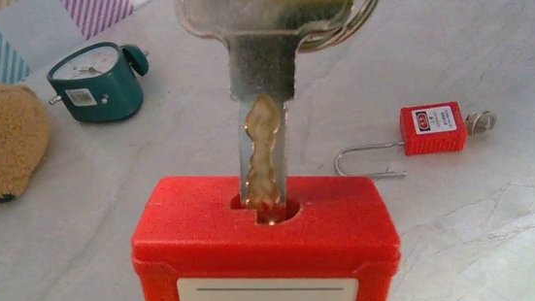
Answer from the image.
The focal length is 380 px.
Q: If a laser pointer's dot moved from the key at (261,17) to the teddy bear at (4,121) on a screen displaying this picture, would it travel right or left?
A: Left.
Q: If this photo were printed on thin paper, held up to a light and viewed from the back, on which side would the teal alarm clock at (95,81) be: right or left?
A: Right.
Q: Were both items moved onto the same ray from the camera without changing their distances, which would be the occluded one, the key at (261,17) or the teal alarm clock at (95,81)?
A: The teal alarm clock.
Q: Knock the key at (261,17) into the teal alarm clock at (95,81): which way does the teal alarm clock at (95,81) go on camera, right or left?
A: Left.
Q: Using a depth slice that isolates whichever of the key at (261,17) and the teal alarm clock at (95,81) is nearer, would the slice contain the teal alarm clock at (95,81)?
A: No.
